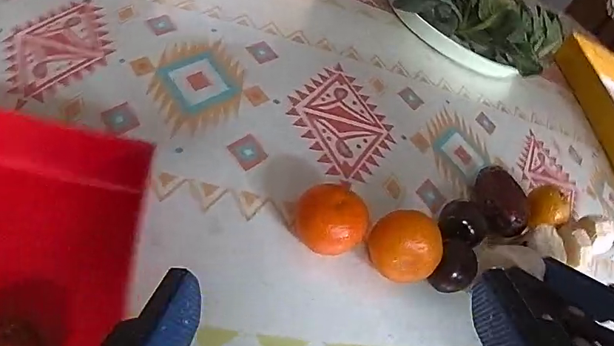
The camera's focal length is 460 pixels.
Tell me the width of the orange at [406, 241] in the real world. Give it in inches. About 1.4 inches
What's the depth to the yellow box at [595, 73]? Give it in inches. About 17.7 inches
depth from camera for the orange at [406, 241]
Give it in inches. About 8.0 inches
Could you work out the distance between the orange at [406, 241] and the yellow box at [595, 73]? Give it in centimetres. About 38.3 centimetres
